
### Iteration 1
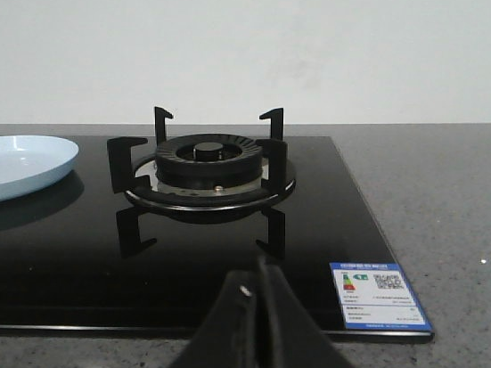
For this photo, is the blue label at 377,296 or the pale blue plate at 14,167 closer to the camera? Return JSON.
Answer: {"estimate": "blue label"}
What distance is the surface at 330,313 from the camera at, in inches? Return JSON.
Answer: {"estimate_in": 10}
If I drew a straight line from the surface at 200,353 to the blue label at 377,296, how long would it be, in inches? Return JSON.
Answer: {"estimate_in": 8}

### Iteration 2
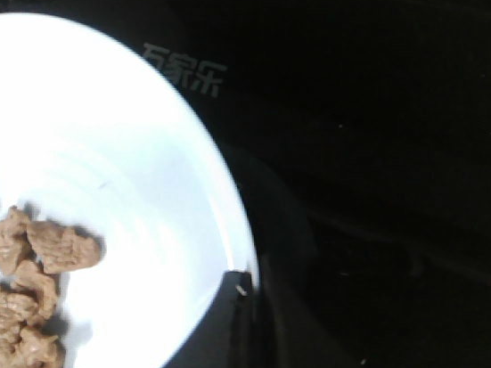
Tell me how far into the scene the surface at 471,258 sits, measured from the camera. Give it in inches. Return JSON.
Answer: {"estimate_in": 6}
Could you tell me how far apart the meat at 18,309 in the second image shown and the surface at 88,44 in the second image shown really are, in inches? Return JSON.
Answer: {"estimate_in": 4}
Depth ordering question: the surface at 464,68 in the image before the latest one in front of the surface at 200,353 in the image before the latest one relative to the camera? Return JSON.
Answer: {"estimate": false}
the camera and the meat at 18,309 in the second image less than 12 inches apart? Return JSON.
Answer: {"estimate": true}
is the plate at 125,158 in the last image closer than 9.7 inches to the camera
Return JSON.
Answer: {"estimate": true}
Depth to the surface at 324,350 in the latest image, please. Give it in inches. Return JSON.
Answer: {"estimate_in": 3}
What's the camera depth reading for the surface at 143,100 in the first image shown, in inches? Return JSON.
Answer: {"estimate_in": 28}
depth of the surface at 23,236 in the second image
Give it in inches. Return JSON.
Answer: {"estimate_in": 6}
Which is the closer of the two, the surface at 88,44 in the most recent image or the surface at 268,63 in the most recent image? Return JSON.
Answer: {"estimate": "surface at 88,44 in the most recent image"}
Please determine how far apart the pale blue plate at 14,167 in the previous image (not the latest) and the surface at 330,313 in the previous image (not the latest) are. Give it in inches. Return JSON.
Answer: {"estimate_in": 16}
